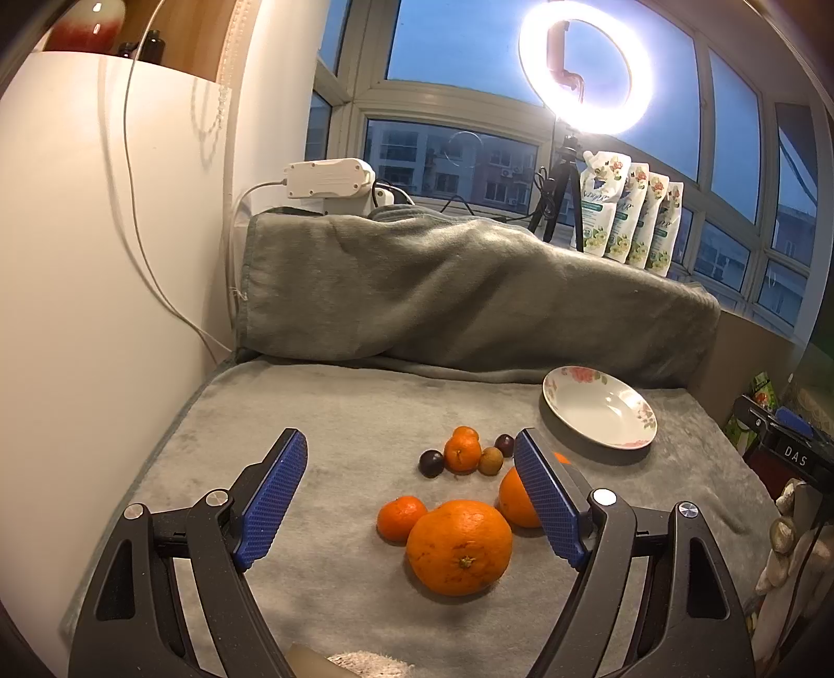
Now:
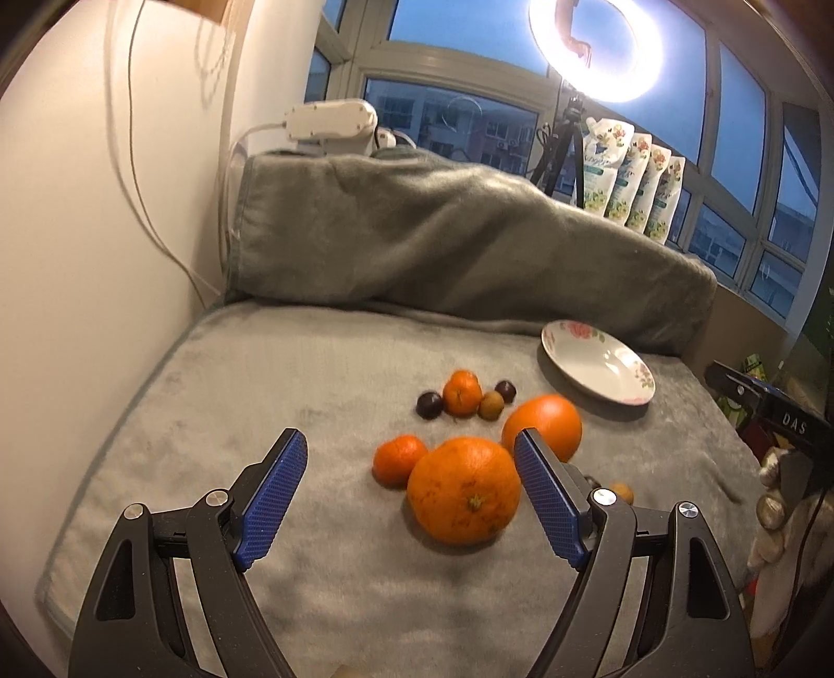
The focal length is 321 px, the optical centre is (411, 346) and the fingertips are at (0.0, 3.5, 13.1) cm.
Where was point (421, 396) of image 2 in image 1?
[423, 454]
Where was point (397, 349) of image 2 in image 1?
[400, 406]
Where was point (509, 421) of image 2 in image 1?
[507, 476]
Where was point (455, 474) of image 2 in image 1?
[448, 537]
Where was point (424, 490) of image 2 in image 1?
[419, 550]
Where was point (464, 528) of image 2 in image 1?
[456, 583]
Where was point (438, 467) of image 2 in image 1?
[433, 530]
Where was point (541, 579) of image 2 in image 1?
[532, 624]
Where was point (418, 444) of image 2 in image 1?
[418, 504]
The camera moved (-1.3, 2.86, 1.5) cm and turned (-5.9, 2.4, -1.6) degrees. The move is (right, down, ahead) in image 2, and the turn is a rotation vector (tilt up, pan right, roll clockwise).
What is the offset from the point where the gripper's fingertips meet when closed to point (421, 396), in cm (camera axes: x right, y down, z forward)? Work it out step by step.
In image 1: (423, 454)
Lens distortion: too large to triangulate
Depth by eye ≈ 28.8 cm
Right of the camera = (x - centre x) × depth / focal length = (421 - 411) × 28.8 / 321 = 0.9 cm
Down from the camera = (y - centre y) × depth / focal length = (396 - 346) × 28.8 / 321 = 4.5 cm
Offset = (right, down, depth) - fingertips = (0.9, 4.5, 28.8) - (0.0, 3.5, 13.1) = (0.9, 1.0, 15.7) cm
Between the fingers? no
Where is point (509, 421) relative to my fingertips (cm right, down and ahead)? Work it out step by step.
In image 1: (507, 476)
Lens distortion: too large to triangulate
Depth by eye ≈ 24.8 cm
Right of the camera ≈ 8.0 cm
Down from the camera ≈ 6.1 cm
Offset = (right, down, depth) - fingertips = (8.0, 6.1, 24.8) - (0.0, 3.5, 13.1) = (8.0, 2.6, 11.7) cm
Between the fingers? no
